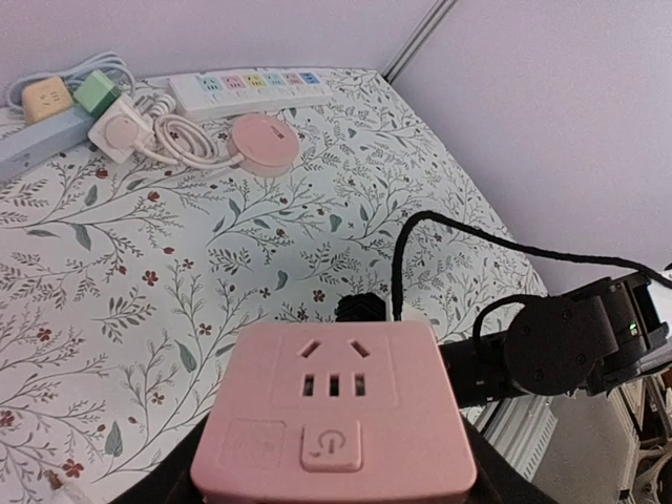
Please estimate how far the surface at [210, 454] lies from the surface at [604, 322].
=> About 8.0 inches apart.
Give the range difference of the surface at [310, 318] relative to the surface at [210, 454].
=> By about 13.7 inches.
Which is at a greater distance from the camera, the surface at [604, 322] or the surface at [92, 174]?
=> the surface at [92, 174]
Between the surface at [278, 298] and the surface at [328, 434], how far is it?
=> About 13.4 inches apart.
Determine whether the surface at [183, 273] is positioned at a distance of less than 20 inches from the camera. Reply YES or NO.
=> YES
how far the surface at [183, 273] from the surface at [310, 318]
=> Estimated: 6.0 inches.
